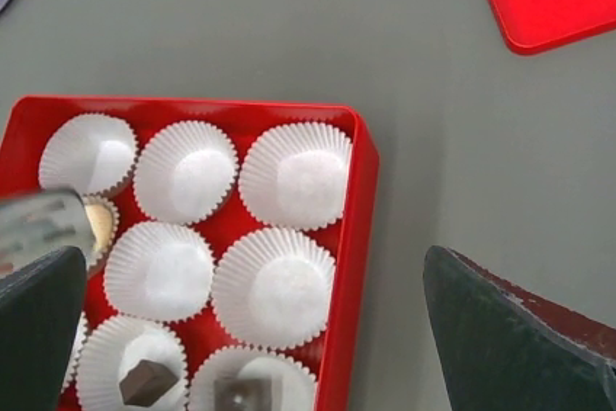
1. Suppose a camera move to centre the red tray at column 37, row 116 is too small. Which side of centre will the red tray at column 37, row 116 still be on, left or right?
Left.
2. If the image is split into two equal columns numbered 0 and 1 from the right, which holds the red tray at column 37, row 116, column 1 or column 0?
Column 1.
